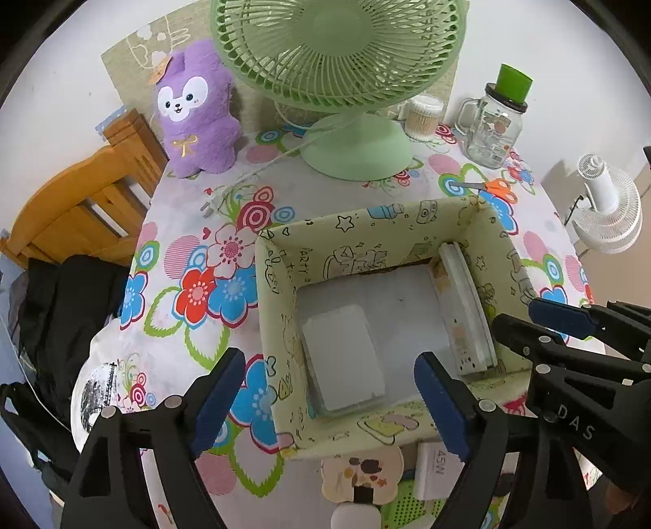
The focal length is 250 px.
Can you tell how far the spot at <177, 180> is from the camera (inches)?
13.7 in
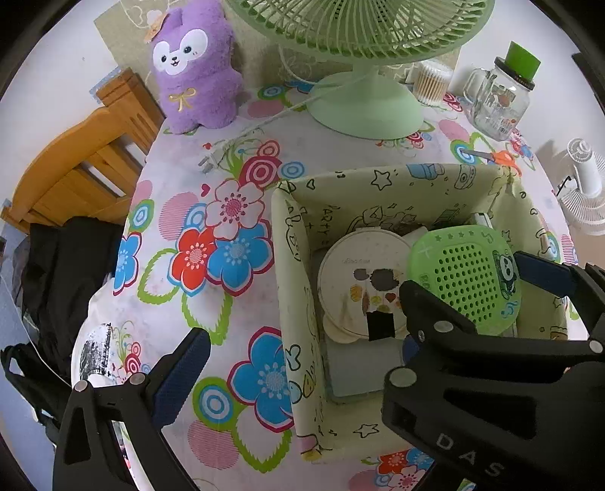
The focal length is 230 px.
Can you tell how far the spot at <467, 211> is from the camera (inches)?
6.3 in
